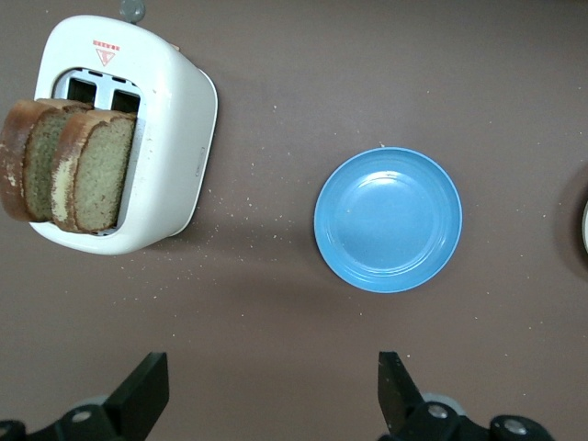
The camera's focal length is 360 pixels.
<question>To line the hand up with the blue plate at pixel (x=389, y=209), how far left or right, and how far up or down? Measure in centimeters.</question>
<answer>13.7 cm to the right, 5.5 cm up</answer>
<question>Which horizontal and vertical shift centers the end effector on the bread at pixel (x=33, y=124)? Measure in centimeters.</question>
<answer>18.6 cm to the left, 12.8 cm up</answer>
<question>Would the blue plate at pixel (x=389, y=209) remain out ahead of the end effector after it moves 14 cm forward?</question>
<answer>yes</answer>
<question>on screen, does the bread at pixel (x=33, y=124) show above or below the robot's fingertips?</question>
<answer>above</answer>
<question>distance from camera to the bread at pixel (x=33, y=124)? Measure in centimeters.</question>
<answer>26.3 cm</answer>
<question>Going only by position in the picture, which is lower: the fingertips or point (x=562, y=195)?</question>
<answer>the fingertips</answer>
